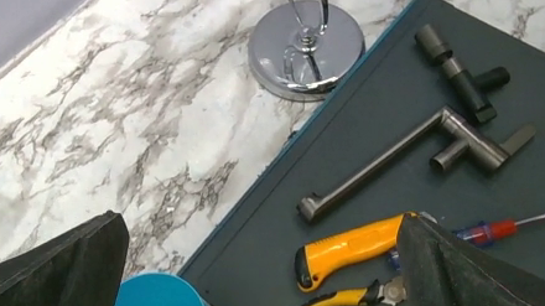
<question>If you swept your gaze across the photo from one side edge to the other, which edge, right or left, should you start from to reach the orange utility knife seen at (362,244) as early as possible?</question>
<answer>Right</answer>
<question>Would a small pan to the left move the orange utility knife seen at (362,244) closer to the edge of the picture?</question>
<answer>Yes</answer>
